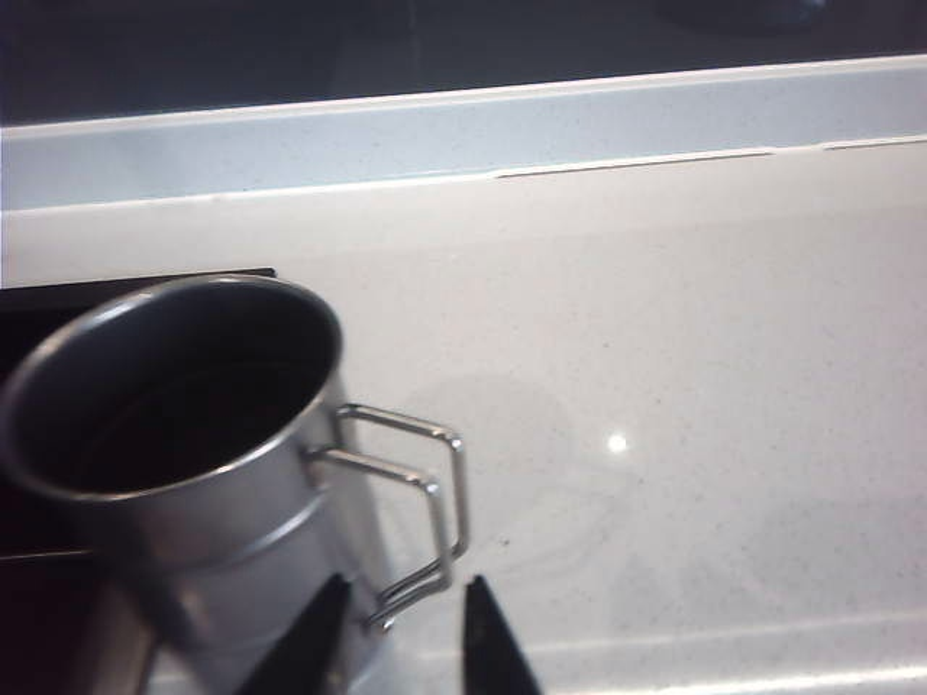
Sideways move to line up with the mug at pixel (204, 436), please. Tell me briefly.
7.2 centimetres left, roughly.
Does the TCP fall short of the mug at pixel (204, 436) after 4 centimetres along its heading? Write 1 for yes and 0 for no.
1
